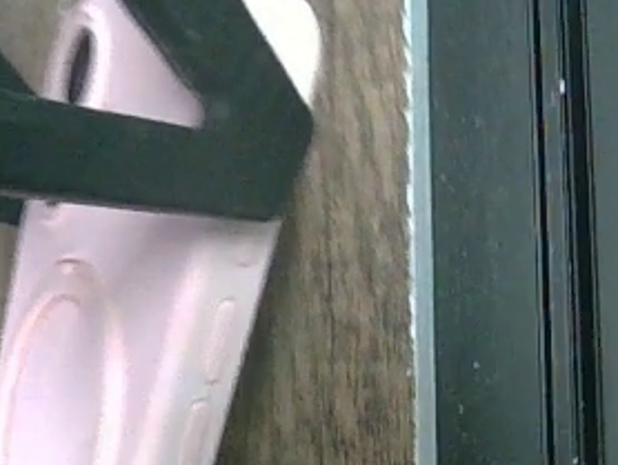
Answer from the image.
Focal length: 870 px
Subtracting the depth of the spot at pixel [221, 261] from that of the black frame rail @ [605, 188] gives 4.1cm.
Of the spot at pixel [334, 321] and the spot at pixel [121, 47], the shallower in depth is the spot at pixel [121, 47].
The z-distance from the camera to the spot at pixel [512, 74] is 16.3cm.
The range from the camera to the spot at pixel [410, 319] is 16.1cm.
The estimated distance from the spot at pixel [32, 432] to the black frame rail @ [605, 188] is 10.6cm.
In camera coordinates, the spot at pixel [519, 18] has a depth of 16.4cm.
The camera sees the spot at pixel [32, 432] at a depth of 14.6cm.
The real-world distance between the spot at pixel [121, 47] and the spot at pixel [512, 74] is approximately 7.0cm.
